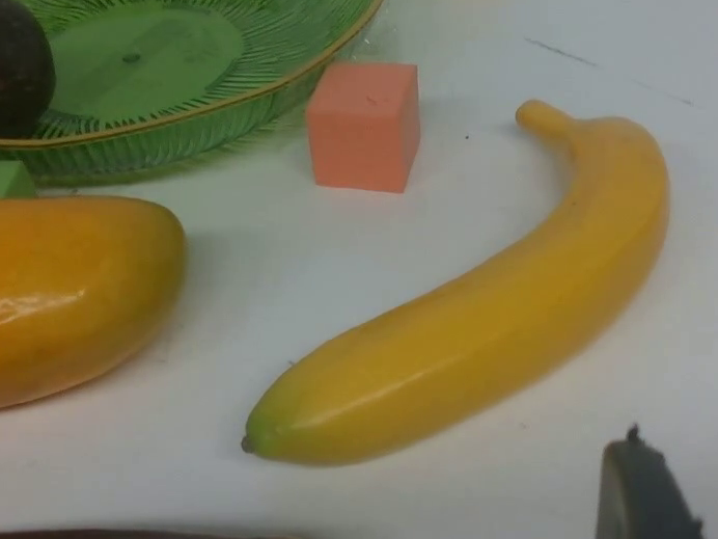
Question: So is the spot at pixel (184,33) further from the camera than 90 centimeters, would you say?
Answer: No

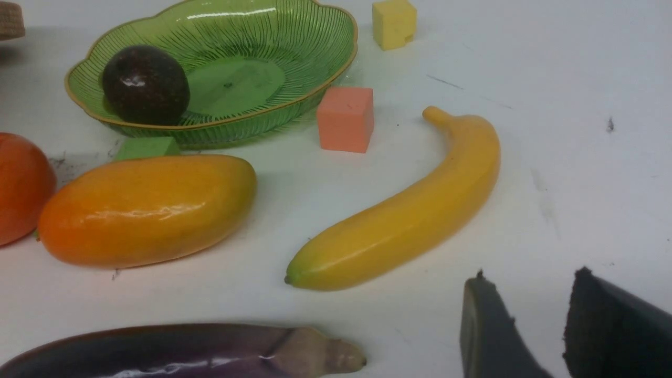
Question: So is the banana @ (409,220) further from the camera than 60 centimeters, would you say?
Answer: No

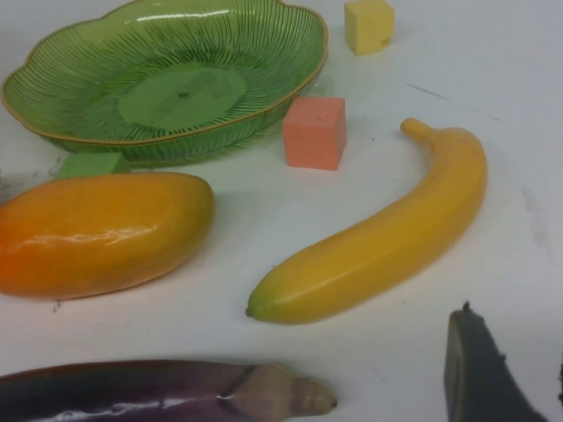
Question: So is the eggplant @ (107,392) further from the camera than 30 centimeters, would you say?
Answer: No

